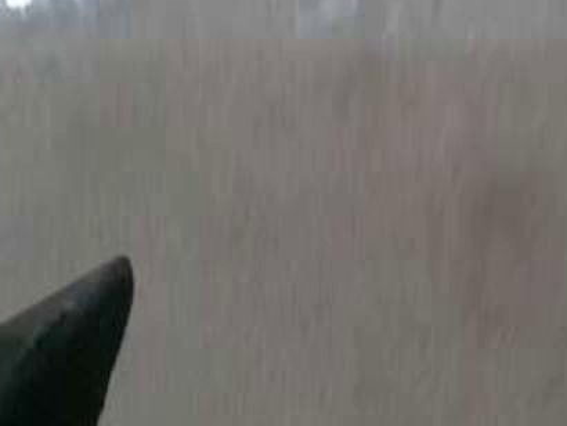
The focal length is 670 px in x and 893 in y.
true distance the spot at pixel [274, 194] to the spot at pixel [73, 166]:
0.106 m
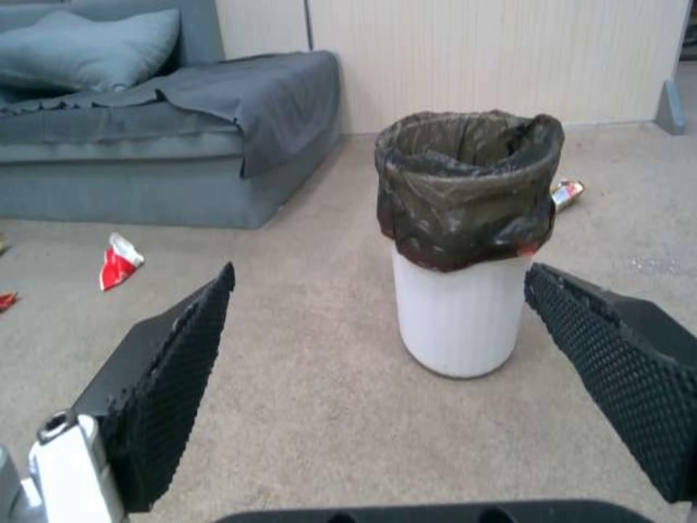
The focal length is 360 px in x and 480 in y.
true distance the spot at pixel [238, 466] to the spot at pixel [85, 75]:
1.407 m
